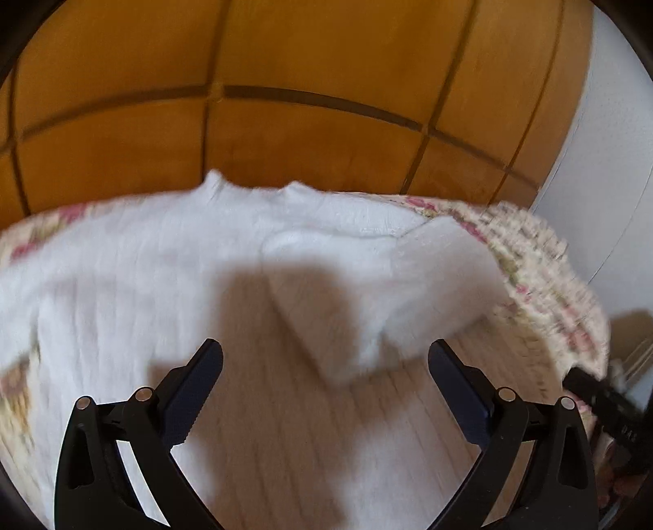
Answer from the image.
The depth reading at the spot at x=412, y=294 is 226 millimeters.
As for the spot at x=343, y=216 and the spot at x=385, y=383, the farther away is the spot at x=343, y=216.
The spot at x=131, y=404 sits 52 millimeters from the camera.
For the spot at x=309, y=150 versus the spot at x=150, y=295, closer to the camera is the spot at x=150, y=295.
